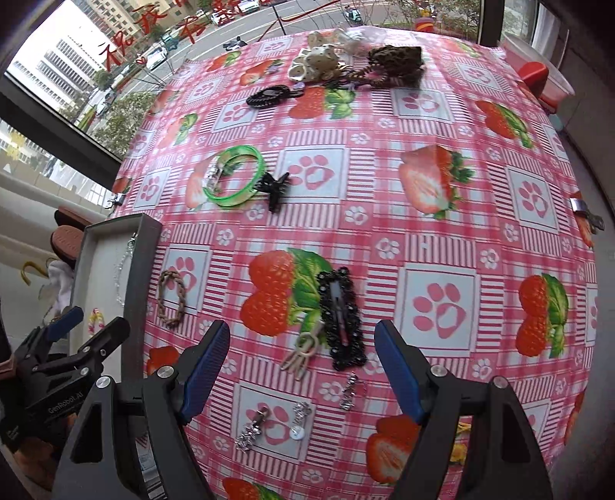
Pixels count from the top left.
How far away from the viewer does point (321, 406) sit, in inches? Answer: Approximately 6.7 in
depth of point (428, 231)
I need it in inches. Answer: Approximately 7.2 in
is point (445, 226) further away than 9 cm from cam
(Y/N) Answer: Y
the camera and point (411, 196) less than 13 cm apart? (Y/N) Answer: N
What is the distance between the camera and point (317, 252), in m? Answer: Approximately 0.205 m
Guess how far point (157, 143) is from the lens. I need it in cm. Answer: Approximately 34.2 cm
